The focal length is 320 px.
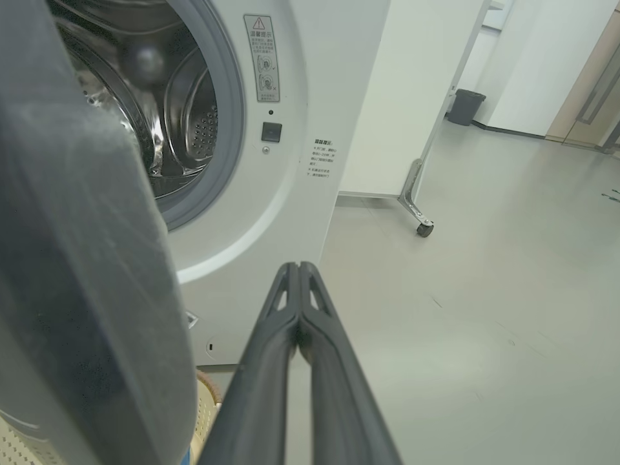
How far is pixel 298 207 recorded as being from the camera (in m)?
0.389

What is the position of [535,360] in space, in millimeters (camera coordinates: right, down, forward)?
(546, 311, 785)

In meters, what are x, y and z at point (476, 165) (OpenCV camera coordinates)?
(1.033, -0.420, 2.004)

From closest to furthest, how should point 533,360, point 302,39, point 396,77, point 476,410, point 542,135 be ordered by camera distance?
1. point 302,39
2. point 476,410
3. point 533,360
4. point 396,77
5. point 542,135

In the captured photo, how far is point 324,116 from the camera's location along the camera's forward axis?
32.9cm

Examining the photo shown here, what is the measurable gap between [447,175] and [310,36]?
5.454 feet

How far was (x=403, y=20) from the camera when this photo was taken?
877 millimetres

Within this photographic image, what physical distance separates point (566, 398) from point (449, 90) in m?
0.915

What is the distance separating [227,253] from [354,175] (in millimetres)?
806

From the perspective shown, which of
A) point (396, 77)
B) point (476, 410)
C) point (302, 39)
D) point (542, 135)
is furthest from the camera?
point (542, 135)

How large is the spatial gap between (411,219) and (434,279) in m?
0.348

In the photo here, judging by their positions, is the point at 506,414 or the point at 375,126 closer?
the point at 506,414

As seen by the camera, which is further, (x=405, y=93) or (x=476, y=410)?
(x=405, y=93)

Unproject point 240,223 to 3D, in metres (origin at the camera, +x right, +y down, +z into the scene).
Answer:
(-0.089, -0.012, 0.403)

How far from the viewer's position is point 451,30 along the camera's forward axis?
938mm

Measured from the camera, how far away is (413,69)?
3.195ft

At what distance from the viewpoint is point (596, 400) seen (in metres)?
0.716

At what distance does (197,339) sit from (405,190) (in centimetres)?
99.0

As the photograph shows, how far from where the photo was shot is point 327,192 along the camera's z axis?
15.15 inches

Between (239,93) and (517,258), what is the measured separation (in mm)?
1198

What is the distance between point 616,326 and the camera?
3.090ft

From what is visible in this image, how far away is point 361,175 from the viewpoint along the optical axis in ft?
3.779

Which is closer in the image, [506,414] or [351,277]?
[506,414]
